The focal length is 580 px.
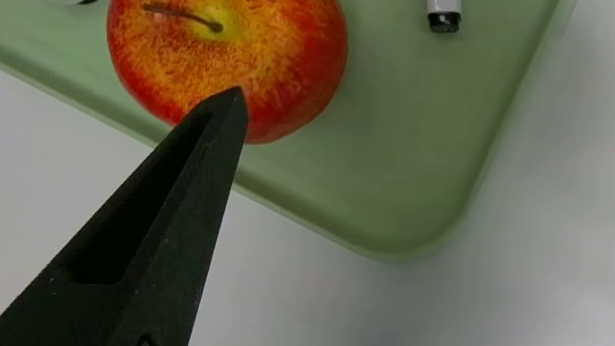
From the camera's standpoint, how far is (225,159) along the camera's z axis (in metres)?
0.11

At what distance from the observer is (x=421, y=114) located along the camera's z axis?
234 millimetres

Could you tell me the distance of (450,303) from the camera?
23.1 centimetres

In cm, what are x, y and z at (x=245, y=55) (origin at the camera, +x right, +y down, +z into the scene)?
(-1.9, -3.7, 18.7)

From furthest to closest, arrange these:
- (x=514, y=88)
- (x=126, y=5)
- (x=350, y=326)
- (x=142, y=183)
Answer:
(x=350, y=326), (x=514, y=88), (x=126, y=5), (x=142, y=183)

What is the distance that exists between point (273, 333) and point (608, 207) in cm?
14.7

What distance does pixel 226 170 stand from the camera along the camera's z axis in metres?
0.11

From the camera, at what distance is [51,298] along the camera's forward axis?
74 millimetres

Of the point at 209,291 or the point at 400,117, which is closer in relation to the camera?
the point at 400,117

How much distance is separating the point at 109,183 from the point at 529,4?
200 mm

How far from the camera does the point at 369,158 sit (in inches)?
9.49

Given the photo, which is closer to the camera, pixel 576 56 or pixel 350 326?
pixel 576 56

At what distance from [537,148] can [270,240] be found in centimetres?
11.8

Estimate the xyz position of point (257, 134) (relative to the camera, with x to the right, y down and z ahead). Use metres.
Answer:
(-0.016, -0.013, 0.202)

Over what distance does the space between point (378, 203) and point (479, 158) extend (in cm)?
4.5

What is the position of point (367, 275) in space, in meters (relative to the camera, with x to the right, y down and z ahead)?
(0.025, 0.042, 0.243)

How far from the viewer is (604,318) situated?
0.693 feet

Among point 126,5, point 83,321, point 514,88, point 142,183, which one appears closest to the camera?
point 83,321

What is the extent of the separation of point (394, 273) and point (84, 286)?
17.6cm

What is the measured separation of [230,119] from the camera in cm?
11.0

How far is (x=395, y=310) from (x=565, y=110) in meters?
0.11

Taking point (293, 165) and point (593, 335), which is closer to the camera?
point (593, 335)

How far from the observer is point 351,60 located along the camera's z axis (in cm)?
24.3
